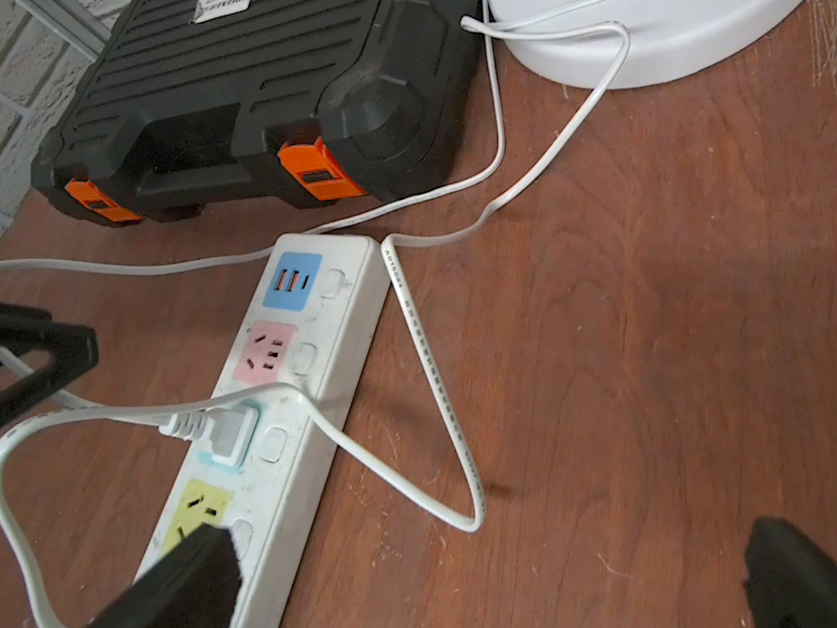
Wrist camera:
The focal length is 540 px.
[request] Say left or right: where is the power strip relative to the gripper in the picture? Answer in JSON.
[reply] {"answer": "left"}
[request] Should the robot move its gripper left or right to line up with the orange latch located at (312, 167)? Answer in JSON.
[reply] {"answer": "left"}
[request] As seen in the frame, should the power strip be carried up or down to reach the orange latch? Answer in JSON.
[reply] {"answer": "up"}
